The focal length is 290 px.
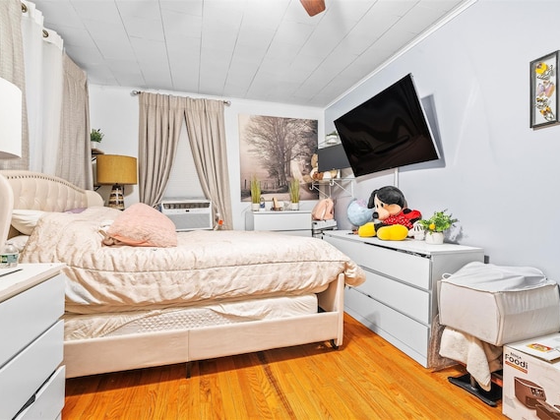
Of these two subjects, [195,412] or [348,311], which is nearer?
[195,412]

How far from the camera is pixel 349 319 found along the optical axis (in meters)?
2.59

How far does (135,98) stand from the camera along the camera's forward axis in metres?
3.68

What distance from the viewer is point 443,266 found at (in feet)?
5.79

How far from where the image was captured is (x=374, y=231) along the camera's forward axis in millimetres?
2535

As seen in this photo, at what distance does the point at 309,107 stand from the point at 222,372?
12.2 ft

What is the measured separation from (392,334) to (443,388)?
1.68ft

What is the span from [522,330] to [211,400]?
1614 mm

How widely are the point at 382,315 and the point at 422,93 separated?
191 centimetres

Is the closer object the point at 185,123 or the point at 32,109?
the point at 32,109

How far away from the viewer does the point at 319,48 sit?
8.83ft

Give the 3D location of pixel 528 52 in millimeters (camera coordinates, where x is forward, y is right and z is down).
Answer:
(1681, 1495, -944)

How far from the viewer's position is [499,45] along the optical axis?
1.85 meters

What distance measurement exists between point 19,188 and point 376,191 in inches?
107

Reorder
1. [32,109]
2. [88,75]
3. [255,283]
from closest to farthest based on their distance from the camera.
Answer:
[255,283]
[32,109]
[88,75]

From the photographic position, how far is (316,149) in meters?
4.41

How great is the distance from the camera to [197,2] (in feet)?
6.87

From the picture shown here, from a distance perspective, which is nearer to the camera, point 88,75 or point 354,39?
point 354,39

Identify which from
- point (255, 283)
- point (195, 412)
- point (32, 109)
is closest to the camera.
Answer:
point (195, 412)

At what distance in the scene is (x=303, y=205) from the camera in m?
4.31

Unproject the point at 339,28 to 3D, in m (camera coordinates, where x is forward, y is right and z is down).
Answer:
(2.37, 0.49, -1.51)

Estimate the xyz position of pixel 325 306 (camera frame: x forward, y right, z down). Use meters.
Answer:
(2.05, 0.33, 0.69)

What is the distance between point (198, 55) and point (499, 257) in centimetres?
305
